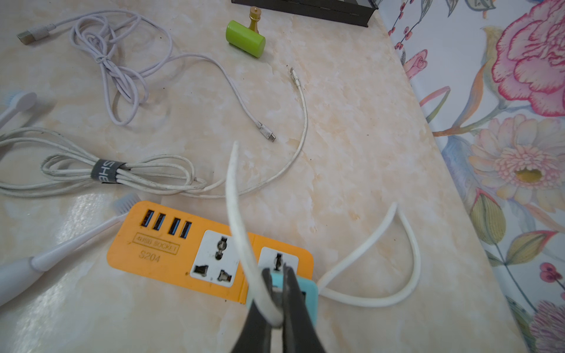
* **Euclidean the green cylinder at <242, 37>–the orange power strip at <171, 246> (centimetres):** 29
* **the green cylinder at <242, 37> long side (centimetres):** 6
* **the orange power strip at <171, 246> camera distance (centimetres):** 15
